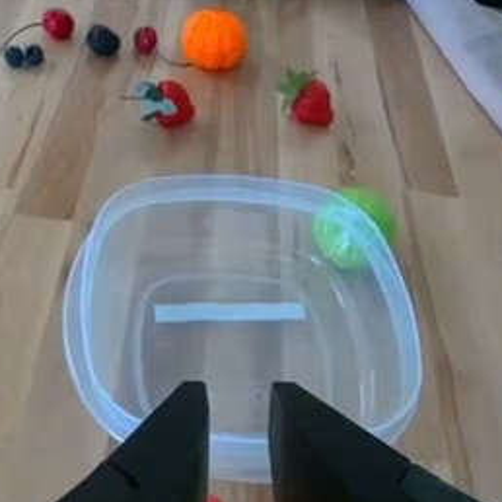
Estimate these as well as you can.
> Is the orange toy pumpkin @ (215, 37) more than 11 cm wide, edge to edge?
No
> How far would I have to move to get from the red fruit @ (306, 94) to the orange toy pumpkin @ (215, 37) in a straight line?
~8.8 cm
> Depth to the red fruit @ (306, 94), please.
The red fruit @ (306, 94) sits about 46.8 cm away.
